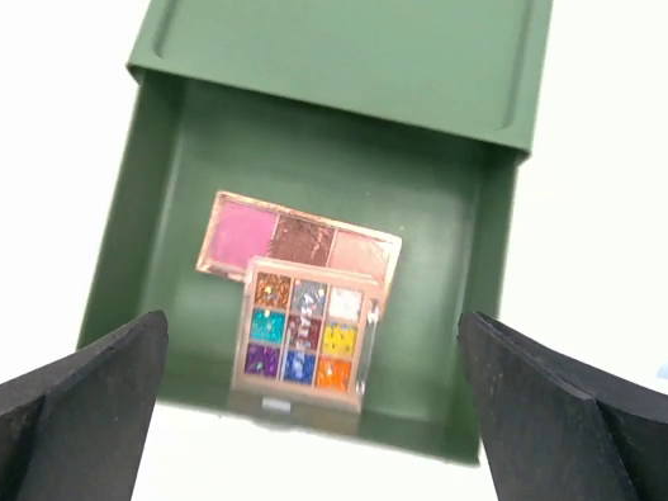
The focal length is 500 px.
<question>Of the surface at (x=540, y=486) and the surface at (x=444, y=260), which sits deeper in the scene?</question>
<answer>Probably the surface at (x=444, y=260).</answer>
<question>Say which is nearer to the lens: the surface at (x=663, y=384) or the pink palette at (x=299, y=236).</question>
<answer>The pink palette at (x=299, y=236), it seems.</answer>
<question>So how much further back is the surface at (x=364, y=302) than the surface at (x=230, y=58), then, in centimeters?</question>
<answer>Close to 3.7 cm.</answer>
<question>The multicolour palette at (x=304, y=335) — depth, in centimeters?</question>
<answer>Depth: 26.3 cm.</answer>
